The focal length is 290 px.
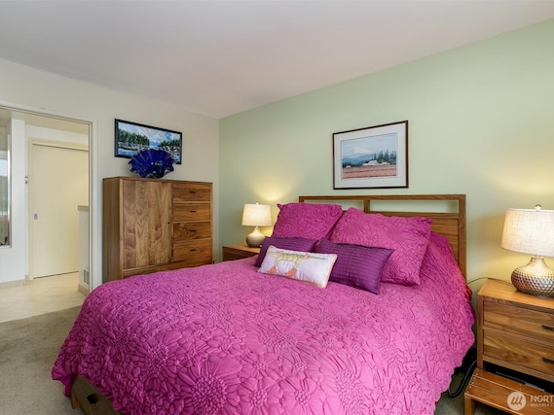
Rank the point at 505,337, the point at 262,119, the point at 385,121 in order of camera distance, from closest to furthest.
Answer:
the point at 505,337 → the point at 385,121 → the point at 262,119

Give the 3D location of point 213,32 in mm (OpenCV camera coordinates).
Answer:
(-453, -1261, 2112)

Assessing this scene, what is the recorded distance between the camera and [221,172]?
14.1 feet

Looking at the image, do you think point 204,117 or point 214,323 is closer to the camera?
point 214,323

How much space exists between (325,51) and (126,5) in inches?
55.7

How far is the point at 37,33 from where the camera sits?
7.25 ft

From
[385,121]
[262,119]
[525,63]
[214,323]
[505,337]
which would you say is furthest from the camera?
[262,119]

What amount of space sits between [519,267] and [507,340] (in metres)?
0.49

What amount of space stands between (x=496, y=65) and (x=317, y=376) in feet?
8.00

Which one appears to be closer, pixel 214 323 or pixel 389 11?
pixel 214 323

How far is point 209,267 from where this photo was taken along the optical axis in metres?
2.29

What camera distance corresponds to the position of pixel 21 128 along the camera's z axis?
166 inches

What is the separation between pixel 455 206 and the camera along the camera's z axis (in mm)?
2268

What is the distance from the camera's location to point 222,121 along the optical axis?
14.0ft

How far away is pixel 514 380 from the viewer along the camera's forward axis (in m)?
1.67

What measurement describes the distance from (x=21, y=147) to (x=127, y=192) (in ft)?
8.47

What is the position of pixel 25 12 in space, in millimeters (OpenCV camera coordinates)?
(-1644, -1283, 1960)

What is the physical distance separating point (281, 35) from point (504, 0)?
4.59ft

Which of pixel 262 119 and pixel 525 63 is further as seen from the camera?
pixel 262 119

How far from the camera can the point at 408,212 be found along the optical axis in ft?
8.07

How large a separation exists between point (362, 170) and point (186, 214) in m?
2.03

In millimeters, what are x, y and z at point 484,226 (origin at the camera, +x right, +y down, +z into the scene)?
(1537, 144, 2116)

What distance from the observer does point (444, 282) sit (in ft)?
6.02
